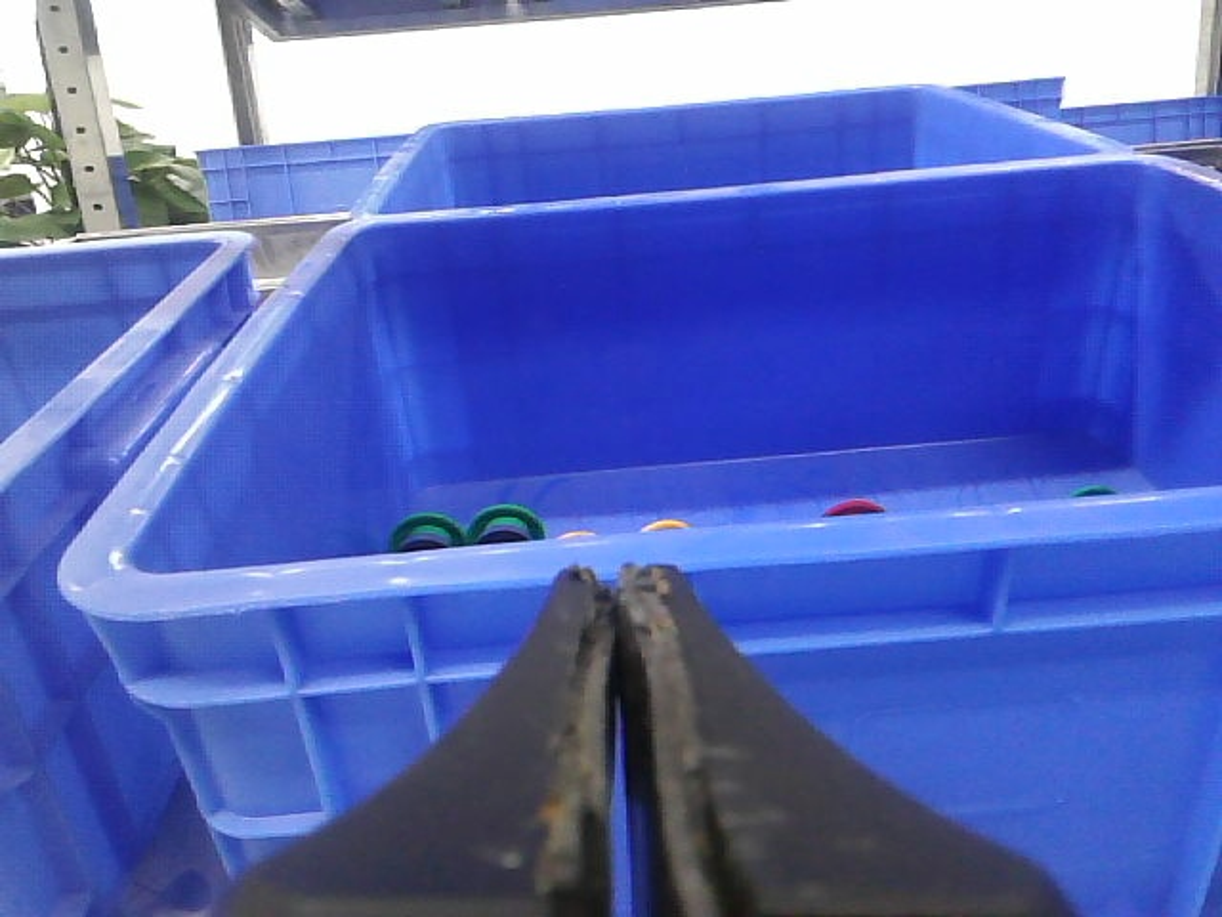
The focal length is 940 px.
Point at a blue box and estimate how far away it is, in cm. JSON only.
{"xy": [96, 782], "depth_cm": 29.7}
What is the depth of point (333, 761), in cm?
22.9
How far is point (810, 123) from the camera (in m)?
0.76
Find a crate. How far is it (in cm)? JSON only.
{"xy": [867, 132], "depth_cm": 76.0}
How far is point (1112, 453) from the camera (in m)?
0.52
